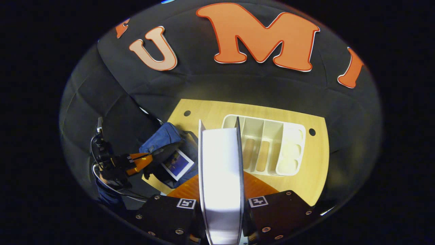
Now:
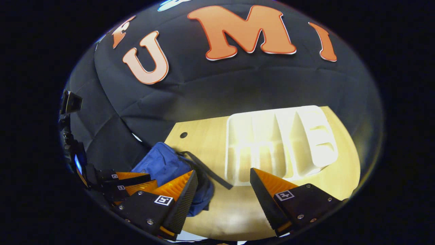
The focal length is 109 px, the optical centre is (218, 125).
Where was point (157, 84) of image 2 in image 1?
[166, 71]
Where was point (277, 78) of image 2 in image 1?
[280, 86]
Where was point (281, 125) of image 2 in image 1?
[267, 129]
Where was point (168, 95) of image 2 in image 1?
[176, 79]
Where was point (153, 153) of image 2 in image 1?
[161, 131]
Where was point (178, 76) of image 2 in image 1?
[186, 69]
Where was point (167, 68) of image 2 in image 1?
[176, 61]
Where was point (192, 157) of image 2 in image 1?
[194, 137]
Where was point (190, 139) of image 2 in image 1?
[193, 118]
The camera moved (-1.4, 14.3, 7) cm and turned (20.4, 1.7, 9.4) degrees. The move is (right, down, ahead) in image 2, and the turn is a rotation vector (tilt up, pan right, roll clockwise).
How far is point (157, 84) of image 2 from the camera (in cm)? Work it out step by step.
In image 1: (166, 71)
Lens distortion: too large to triangulate
Depth by eye ≈ 46.7 cm
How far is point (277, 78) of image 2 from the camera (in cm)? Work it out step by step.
In image 1: (280, 86)
Lens distortion: too large to triangulate
Depth by eye ≈ 36.5 cm
